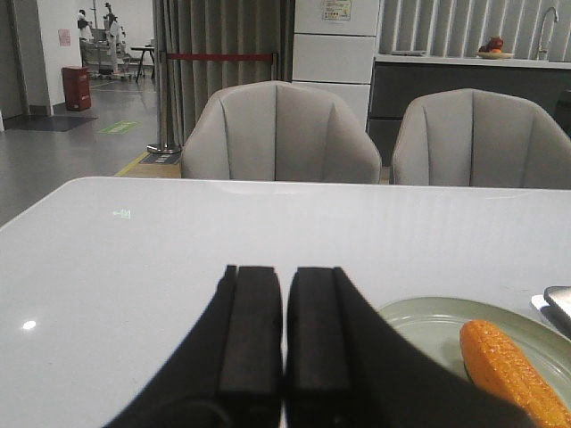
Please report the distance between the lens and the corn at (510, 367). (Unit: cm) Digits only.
32.5

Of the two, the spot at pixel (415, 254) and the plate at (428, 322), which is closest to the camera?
plate at (428, 322)

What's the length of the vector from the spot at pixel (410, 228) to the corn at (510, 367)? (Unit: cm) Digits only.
36.0

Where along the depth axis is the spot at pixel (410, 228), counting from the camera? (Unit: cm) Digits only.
67.7

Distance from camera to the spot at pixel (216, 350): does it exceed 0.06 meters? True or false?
true

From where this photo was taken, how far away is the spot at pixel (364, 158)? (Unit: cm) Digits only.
105.7

